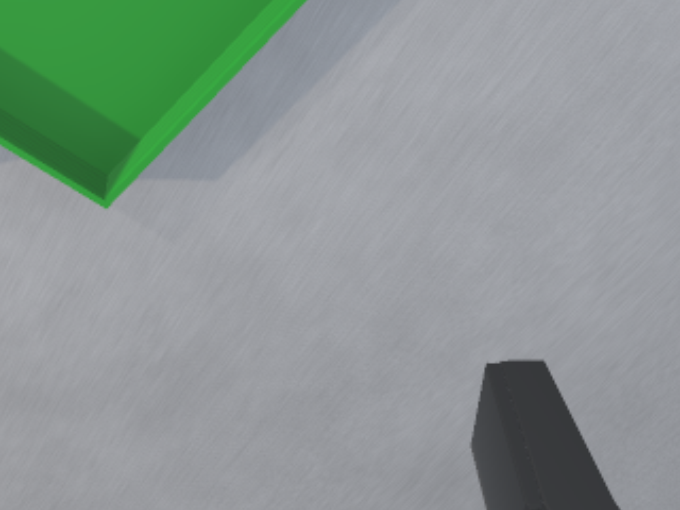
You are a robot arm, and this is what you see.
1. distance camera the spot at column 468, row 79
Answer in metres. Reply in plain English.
The estimated depth of the spot at column 468, row 79 from the camera is 0.342m.
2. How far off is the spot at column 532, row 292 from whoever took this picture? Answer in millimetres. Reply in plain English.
Measured from the camera, the spot at column 532, row 292 is 409mm away.
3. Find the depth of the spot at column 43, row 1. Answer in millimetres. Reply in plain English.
Looking through the camera, the spot at column 43, row 1 is about 302mm away.
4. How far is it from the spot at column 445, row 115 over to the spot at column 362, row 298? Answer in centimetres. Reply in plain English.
Measured in 3D, the distance from the spot at column 445, row 115 to the spot at column 362, row 298 is 8.7cm.
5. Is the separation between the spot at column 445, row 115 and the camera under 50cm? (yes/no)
yes
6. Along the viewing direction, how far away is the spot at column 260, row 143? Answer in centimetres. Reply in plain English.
From the lens, the spot at column 260, row 143 is about 34.9cm away.
